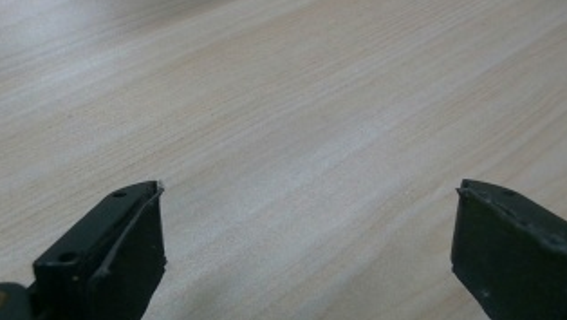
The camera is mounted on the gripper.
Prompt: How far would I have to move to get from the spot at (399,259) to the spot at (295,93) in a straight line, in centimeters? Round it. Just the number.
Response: 8

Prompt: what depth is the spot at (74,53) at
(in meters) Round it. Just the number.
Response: 0.17

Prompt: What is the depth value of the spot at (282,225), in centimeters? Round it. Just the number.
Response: 13

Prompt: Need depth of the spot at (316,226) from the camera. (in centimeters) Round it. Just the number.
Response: 14

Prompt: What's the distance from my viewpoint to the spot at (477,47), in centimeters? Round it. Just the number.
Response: 19

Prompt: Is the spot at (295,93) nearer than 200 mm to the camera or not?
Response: yes

